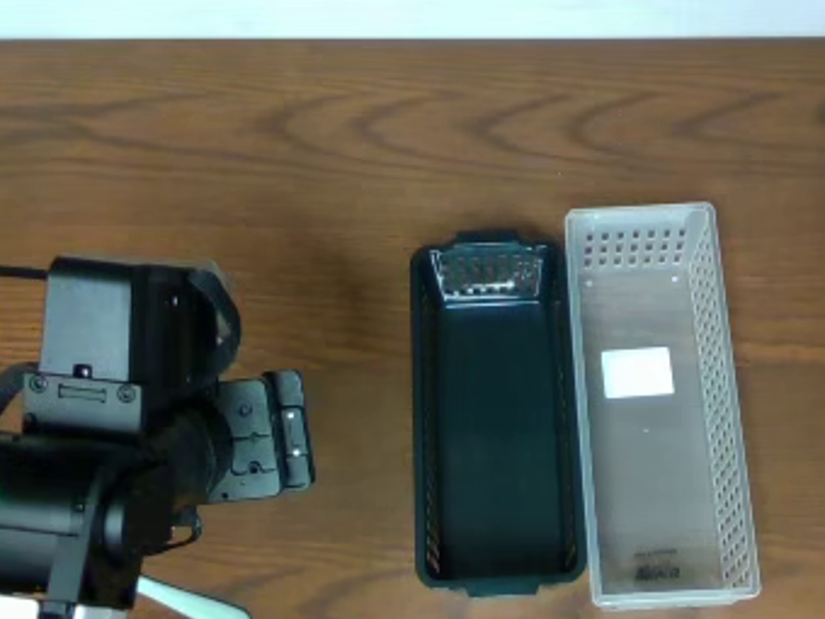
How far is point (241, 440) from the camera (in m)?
0.59
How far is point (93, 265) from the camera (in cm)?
45.6
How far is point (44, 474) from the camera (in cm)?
41.3
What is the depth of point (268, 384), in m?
0.58
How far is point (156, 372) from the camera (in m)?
0.48
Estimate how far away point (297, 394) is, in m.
0.61
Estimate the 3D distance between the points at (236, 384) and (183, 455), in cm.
7.9
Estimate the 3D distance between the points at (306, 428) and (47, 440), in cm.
19.5
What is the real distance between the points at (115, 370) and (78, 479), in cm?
6.5
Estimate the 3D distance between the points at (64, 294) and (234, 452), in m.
0.15
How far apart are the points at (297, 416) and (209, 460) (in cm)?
6.9
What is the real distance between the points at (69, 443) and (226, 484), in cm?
16.9
